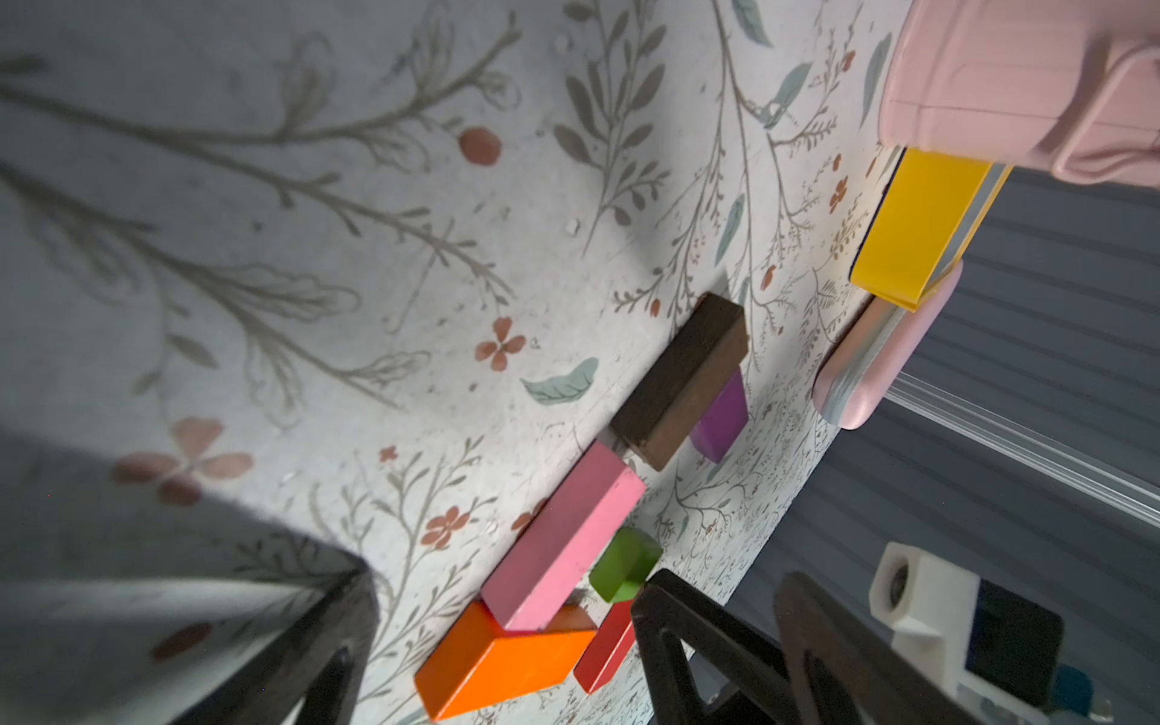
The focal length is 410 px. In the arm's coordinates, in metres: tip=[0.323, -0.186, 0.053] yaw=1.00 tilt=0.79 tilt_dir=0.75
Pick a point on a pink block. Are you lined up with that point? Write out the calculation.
Pink block: at (565, 533)
Going straight down, the gripper lands at: (492, 495)
Offset right in the image ~ 0.017 m
Offset up in the image ~ -0.022 m
Image right, in the arm's axes = (cos(yaw), sin(yaw)) = (cos(1.00), sin(1.00)) = (0.540, 0.841)
Image up, in the arm's axes = (-sin(yaw), cos(yaw)) = (-0.841, 0.540)
Move = offset right * image right + offset up * image up = 0.017 * (0.540, 0.841) + (-0.022) * (-0.841, 0.540) = (0.028, 0.002) m
Goal = tip + move = (0.323, -0.186) + (0.028, 0.002) = (0.351, -0.184) m
Length of the move = sqrt(0.028**2 + 0.002**2) = 0.028 m
Lined up (within 0.02 m)? 0.028 >= 0.02, so no
